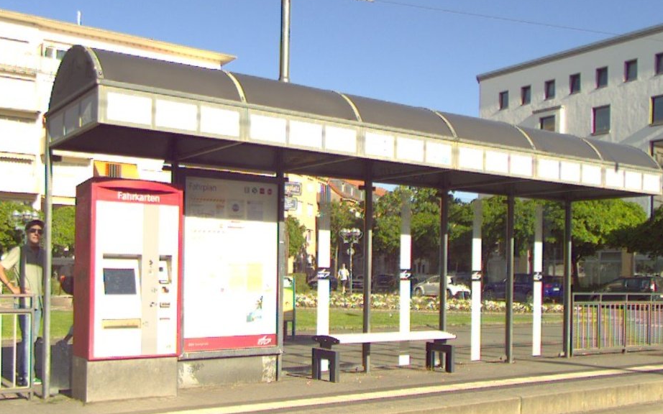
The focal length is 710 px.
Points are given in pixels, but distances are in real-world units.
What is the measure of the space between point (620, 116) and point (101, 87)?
54057mm

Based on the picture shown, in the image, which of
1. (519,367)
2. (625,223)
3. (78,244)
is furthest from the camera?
(625,223)

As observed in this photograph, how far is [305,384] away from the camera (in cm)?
713

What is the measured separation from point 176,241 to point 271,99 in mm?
1592

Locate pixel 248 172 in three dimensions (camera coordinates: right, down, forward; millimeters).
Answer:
(-894, -349, 7533)

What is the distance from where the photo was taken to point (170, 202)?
6462 millimetres

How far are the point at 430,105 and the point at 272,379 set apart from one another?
10.9 ft

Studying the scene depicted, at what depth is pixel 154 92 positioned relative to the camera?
557cm

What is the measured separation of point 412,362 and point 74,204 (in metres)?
4.90

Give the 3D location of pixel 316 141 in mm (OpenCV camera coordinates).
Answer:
(-159, -563, 6532)

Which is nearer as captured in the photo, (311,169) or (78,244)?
(78,244)

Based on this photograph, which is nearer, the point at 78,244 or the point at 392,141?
the point at 78,244

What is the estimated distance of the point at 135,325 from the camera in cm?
621

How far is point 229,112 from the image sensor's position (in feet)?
19.8

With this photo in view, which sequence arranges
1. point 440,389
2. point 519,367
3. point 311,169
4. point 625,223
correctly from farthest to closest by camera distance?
point 625,223
point 519,367
point 311,169
point 440,389

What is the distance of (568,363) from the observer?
9329mm

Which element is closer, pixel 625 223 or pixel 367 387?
pixel 367 387

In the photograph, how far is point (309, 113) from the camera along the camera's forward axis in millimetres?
6525

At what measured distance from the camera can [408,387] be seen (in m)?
7.04

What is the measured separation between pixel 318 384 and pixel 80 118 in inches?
137

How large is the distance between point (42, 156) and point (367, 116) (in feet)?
10.3

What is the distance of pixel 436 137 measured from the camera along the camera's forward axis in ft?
24.9

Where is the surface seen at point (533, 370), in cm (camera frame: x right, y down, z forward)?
(233, 184, 858)
